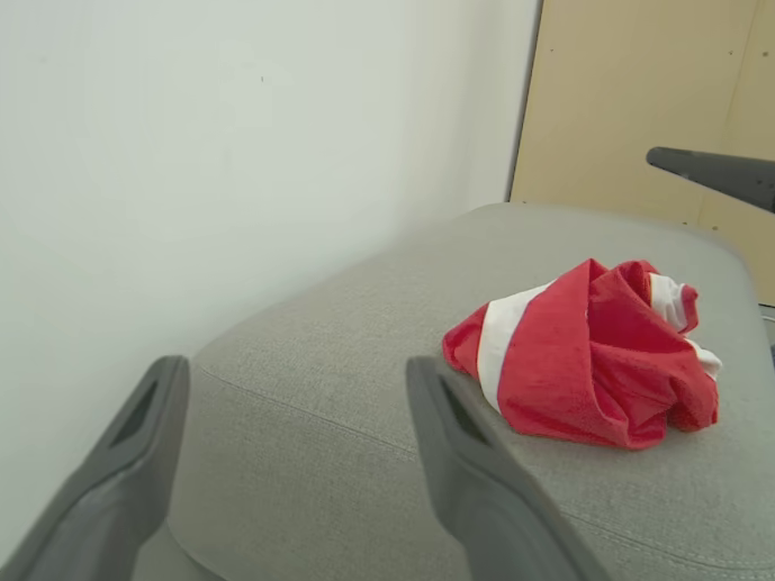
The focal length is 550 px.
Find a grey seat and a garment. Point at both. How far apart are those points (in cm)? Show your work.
Grey seat: at (300, 516), depth ≈ 48.1 cm
Garment: at (580, 359), depth ≈ 38.4 cm
Offset in the image plane ≈ 24.6 cm
Depth offset = 48.1 - 38.4 = 9.7 cm
Total distance = √(offset in the image plane² + depth offset²) = √(24.6² + 9.7²) = 26.4 cm
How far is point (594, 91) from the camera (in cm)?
152.1
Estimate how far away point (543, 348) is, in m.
0.404
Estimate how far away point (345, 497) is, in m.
0.452
